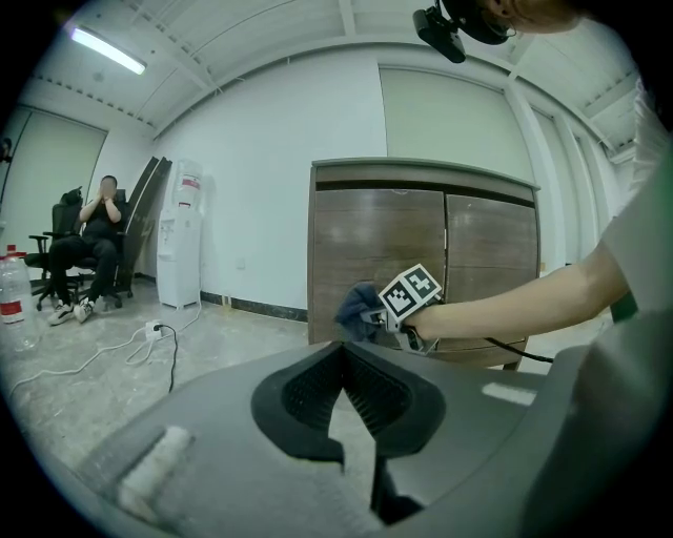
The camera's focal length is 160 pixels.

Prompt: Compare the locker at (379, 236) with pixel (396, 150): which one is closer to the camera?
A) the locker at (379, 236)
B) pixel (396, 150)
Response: A) the locker at (379, 236)

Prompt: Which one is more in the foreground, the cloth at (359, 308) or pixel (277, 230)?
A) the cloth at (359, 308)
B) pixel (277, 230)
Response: A) the cloth at (359, 308)

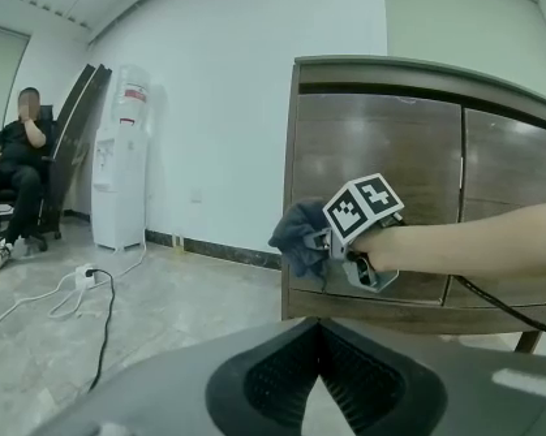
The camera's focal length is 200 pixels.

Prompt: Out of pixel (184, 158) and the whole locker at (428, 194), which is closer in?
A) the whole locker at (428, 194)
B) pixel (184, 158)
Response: A) the whole locker at (428, 194)

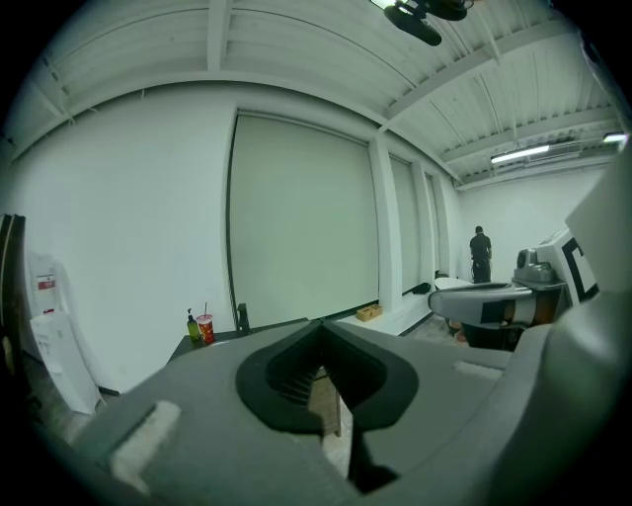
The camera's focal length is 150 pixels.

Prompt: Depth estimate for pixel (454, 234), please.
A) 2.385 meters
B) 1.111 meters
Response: A) 2.385 meters

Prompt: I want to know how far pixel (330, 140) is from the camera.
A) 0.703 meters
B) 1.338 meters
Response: B) 1.338 meters

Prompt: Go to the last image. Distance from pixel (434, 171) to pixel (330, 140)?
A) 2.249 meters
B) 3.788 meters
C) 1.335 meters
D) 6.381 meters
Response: A) 2.249 meters

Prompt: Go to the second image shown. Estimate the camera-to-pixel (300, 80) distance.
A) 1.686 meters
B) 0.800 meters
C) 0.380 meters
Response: C) 0.380 meters

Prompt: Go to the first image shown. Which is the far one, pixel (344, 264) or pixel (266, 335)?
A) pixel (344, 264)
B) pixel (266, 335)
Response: B) pixel (266, 335)

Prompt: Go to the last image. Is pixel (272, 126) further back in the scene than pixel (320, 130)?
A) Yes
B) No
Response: B) No

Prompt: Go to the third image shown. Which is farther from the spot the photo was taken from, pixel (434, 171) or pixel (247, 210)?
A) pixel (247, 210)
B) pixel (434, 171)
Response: B) pixel (434, 171)

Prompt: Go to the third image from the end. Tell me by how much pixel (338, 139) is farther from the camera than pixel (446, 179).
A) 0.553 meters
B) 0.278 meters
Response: A) 0.553 meters

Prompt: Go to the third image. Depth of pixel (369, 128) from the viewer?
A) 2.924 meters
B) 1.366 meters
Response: B) 1.366 meters

